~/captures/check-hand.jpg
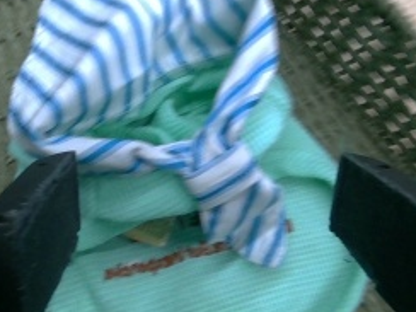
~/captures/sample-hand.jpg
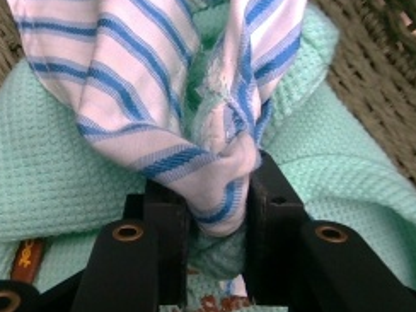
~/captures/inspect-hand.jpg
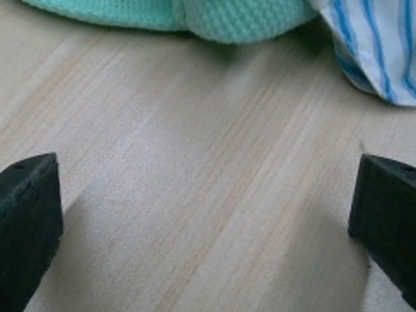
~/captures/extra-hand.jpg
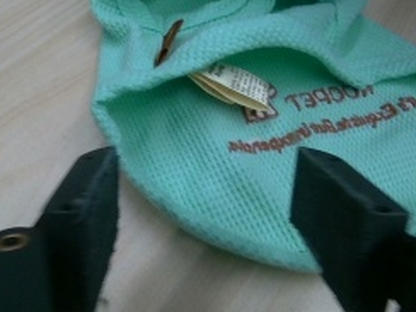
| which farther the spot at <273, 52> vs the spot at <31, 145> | the spot at <273, 52> |
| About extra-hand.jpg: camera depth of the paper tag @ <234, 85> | 6.4 in |
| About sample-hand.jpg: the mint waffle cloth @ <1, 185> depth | 4.3 in |
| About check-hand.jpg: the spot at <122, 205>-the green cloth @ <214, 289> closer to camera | the spot at <122, 205> |
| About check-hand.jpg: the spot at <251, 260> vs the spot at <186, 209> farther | the spot at <251, 260> |
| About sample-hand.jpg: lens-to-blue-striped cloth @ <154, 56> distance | 3.5 in |
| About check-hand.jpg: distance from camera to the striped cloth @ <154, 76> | 7.3 in |
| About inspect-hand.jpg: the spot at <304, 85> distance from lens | 5.1 in |
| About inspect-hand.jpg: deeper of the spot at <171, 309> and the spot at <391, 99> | the spot at <391, 99> |
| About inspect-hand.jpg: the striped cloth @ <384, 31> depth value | 4.9 in |
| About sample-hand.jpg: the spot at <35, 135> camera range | 4.3 in |
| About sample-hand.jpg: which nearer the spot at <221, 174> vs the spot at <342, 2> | the spot at <221, 174> |
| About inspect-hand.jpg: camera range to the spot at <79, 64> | 4.9 in |
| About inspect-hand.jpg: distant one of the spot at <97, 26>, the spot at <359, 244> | the spot at <97, 26> |
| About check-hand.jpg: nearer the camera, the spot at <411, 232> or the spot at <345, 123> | the spot at <411, 232> |
